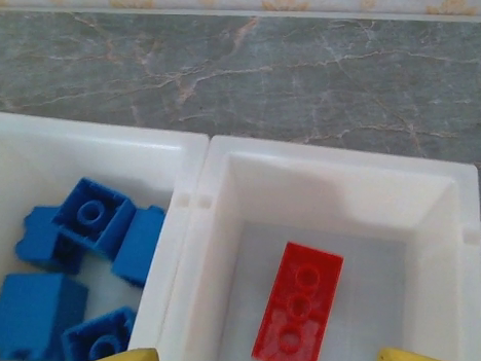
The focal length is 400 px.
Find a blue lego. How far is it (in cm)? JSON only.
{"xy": [39, 304], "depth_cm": 20.3}
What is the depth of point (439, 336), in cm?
17.0
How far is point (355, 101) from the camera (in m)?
0.291
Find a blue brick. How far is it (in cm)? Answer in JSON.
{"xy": [96, 214], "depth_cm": 22.0}
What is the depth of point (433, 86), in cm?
29.3
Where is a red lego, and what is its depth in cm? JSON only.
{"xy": [293, 327], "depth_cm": 20.5}
